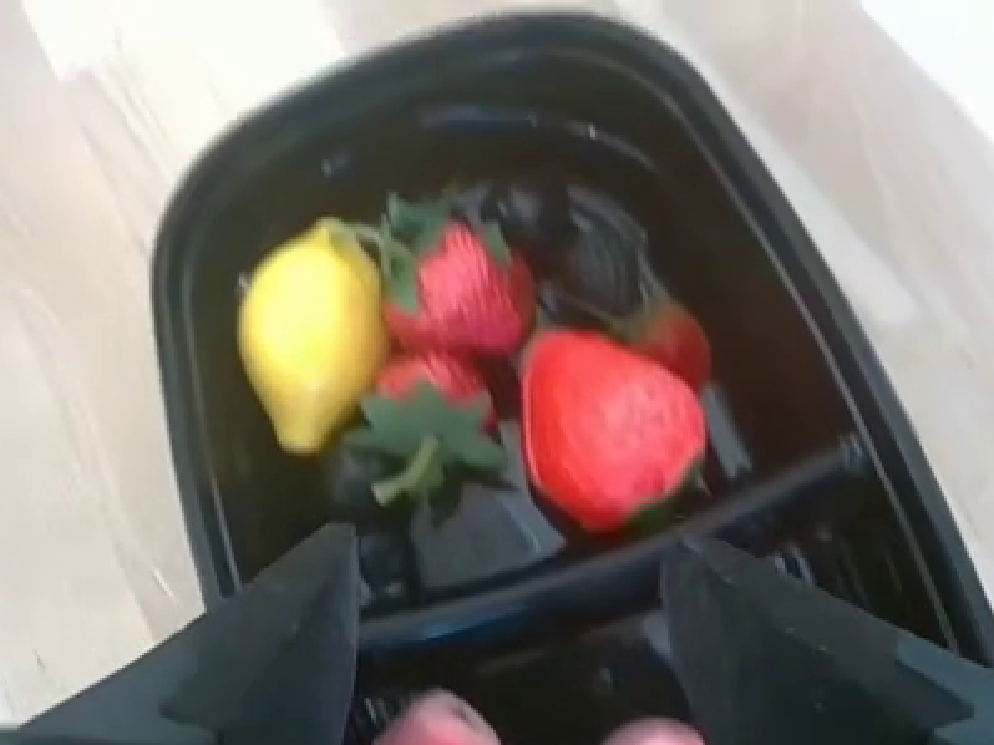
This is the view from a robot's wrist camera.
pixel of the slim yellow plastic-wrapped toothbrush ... Not in this picture.
